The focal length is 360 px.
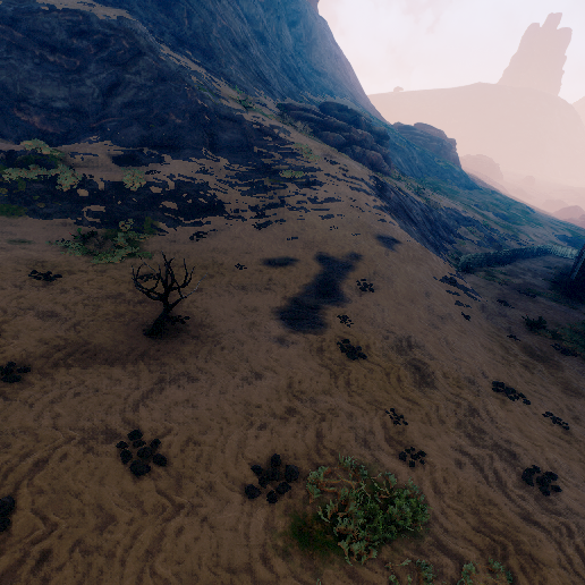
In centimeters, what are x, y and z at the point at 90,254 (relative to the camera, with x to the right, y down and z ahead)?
(-704, -128, 1230)

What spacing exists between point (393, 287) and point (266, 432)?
878 cm

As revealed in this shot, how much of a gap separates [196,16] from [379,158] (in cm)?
2017

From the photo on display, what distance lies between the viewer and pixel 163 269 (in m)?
12.3

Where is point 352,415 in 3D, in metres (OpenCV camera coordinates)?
(1.13, 2.40, 6.94)

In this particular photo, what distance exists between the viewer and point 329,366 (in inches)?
334

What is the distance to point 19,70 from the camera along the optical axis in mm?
20160

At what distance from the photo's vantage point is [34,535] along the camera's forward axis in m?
3.65

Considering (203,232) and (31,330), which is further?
(203,232)

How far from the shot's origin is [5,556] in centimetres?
340

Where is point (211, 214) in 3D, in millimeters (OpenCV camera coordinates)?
(-3750, -3485, 16673)

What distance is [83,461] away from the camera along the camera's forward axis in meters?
4.64

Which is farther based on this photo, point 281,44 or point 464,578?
point 281,44

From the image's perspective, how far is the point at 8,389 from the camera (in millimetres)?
5596

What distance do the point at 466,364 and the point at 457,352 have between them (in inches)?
24.1

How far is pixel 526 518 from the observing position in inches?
216

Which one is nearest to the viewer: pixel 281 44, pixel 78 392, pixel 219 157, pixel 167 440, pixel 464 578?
pixel 464 578

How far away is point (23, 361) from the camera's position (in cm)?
636

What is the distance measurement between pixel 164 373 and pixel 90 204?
11703mm

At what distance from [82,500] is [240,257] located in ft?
34.1

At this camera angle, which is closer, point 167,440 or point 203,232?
point 167,440

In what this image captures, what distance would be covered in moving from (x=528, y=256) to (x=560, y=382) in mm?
30381

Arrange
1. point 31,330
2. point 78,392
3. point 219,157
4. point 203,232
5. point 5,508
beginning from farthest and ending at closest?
point 219,157 → point 203,232 → point 31,330 → point 78,392 → point 5,508
